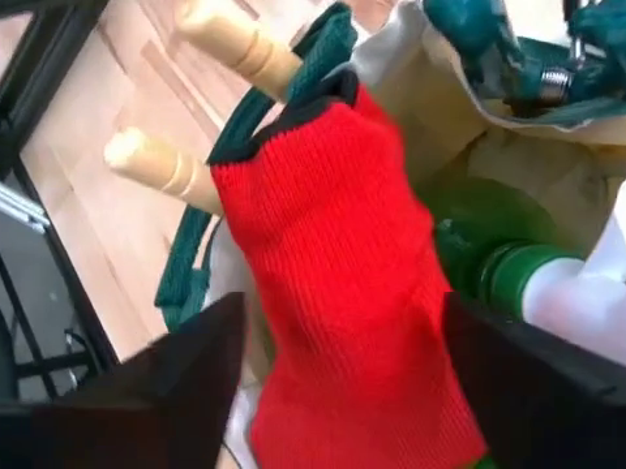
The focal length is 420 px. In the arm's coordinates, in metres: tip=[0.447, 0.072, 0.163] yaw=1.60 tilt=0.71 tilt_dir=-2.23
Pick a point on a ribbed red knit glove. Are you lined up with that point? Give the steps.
Ribbed red knit glove: pixel (342, 261)
Going straight down, the gripper lands at: (353, 306)
Error right in the picture: about -0.002 m
Error up in the picture: about 0.011 m
Picture right, in the arm's axes = (cos(yaw), sin(yaw)) = (cos(1.60), sin(1.60)) = (-0.029, 1.000)
Picture up, in the arm's axes = (-sin(yaw), cos(yaw)) = (-1.000, -0.029)
Move = error right * picture right + error up * picture up = -0.002 * (-0.029, 1.000) + 0.011 * (-1.000, -0.029) = (-0.011, -0.002) m
Goal = tip + move = (0.447, 0.072) + (-0.011, -0.002) = (0.436, 0.070) m
Length of the move = sqrt((-0.011)^2 + (-0.002)^2) = 0.011 m
Lined up (within 0.02 m)? 0.011 < 0.02, so yes
